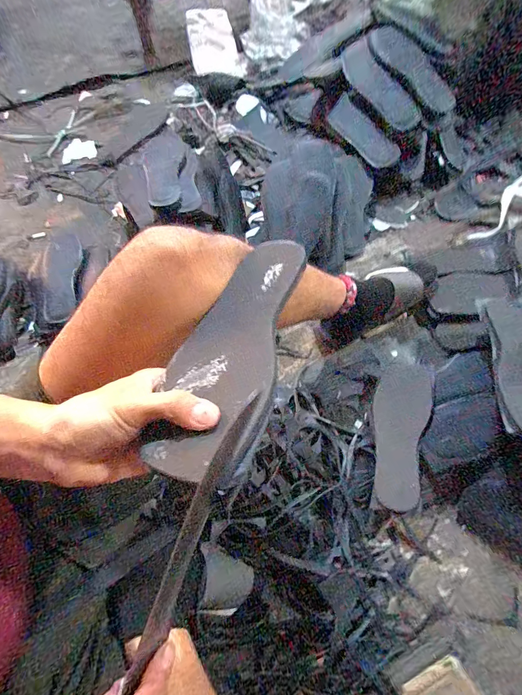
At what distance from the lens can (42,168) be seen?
3.049 feet

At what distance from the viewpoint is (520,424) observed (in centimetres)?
49.5

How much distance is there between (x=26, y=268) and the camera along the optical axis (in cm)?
79.5

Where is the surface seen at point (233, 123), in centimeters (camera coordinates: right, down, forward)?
(-7.3, -60.3, 89.5)

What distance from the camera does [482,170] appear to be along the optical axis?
2.669ft

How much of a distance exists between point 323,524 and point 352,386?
0.775 ft

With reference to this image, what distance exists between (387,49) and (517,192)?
1.442 feet

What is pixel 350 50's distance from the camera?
774mm

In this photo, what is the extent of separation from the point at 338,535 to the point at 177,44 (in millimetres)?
1522

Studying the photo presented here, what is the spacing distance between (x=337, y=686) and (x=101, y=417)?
1.726 feet

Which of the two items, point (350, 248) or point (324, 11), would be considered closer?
point (350, 248)

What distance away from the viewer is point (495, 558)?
1.675 ft

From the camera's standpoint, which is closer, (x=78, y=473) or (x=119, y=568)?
(x=78, y=473)

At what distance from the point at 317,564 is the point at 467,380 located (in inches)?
15.37

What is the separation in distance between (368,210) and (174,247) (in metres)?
0.614

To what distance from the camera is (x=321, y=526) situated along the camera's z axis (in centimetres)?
50.5

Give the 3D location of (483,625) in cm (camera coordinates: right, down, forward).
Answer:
(32.1, 40.3, 48.0)

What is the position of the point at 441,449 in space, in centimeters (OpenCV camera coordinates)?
(28.8, 16.3, 53.1)

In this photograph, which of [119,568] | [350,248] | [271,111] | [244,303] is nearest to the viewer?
[244,303]

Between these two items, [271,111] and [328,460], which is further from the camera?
[271,111]

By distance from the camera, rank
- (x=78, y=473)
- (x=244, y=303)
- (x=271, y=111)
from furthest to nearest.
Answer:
(x=271, y=111) > (x=244, y=303) > (x=78, y=473)

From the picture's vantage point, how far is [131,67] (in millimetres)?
1147

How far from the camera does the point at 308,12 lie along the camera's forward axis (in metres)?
1.056
